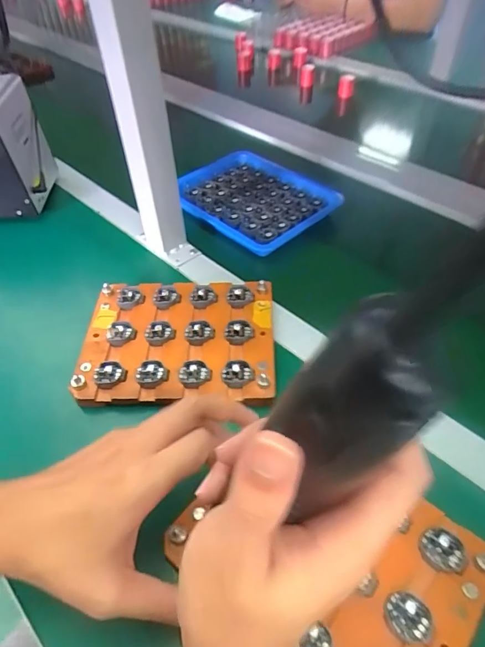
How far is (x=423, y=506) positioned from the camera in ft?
0.994

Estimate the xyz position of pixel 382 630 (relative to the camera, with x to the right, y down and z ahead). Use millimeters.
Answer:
(86, 189, 260)

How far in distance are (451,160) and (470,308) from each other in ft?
1.383

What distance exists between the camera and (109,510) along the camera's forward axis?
0.782 ft

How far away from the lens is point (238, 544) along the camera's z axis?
0.149 meters

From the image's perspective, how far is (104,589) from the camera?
0.234m

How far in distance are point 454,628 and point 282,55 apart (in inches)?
46.23

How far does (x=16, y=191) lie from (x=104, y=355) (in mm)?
313

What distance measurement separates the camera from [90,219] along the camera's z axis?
595mm

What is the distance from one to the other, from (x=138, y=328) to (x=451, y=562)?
1.067ft

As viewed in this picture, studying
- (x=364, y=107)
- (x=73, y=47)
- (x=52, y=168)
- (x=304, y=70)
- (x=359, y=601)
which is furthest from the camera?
(x=73, y=47)

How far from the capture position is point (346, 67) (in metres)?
1.065

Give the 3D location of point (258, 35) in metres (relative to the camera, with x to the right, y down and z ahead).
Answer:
(0.044, -0.782, 1.148)

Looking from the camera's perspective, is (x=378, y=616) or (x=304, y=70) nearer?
(x=378, y=616)

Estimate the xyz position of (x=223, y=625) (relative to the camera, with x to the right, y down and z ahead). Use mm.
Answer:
(-7, 114, 160)

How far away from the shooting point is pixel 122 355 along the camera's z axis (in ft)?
1.380

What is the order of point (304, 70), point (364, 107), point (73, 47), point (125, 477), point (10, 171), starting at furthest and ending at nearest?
point (73, 47) > point (364, 107) > point (304, 70) > point (10, 171) > point (125, 477)

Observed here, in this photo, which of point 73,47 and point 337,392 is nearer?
point 337,392

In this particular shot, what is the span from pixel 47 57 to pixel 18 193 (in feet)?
3.617

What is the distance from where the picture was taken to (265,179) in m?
0.654

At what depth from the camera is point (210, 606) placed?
0.525 feet

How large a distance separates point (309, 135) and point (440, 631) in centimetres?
86.5

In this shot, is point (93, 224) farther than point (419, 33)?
No
